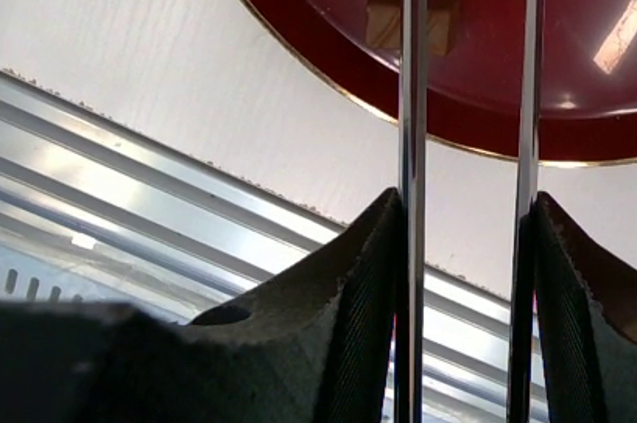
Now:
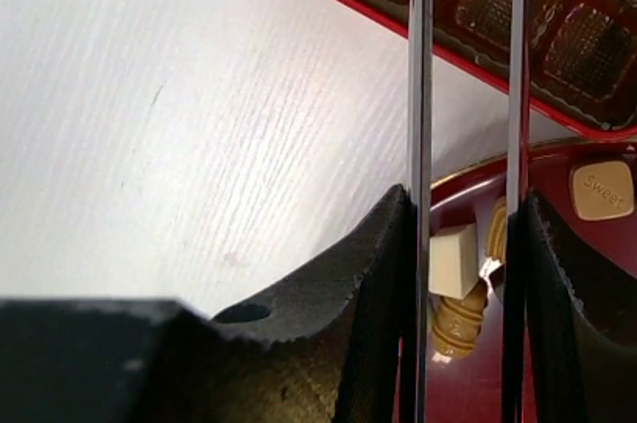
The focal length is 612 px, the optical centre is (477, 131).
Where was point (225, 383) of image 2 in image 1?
on the gripper
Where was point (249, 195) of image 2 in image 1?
out of view
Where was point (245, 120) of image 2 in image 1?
out of view
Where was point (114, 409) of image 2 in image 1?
on the gripper
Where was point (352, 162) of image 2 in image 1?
out of view
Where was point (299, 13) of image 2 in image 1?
out of view
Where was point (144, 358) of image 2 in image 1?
on the gripper
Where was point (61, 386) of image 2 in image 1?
on the gripper
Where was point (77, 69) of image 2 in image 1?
out of view
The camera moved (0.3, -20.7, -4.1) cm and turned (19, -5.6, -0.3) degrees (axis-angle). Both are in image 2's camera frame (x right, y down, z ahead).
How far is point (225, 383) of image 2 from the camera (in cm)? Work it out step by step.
In image 1: it moves with the camera, so can't triangulate
Estimated depth ≈ 4.2 cm
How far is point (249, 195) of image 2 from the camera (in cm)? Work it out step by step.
In image 1: out of view, so can't triangulate
Estimated depth ≈ 28.5 cm
